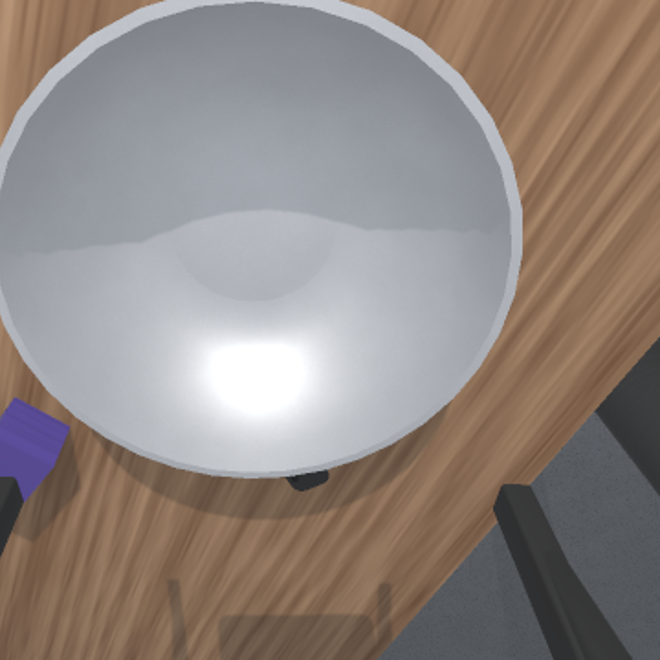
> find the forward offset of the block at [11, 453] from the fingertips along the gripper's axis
Looks like 3.7 inches.
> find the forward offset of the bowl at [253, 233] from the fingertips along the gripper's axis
Looks like 4.8 inches.
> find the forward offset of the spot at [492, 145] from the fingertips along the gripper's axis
Looks like 2.9 inches.
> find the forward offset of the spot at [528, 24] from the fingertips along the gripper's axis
Looks like 5.1 inches.
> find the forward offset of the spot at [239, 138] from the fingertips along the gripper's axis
Looks like 4.8 inches.
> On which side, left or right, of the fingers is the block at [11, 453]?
My answer: left.
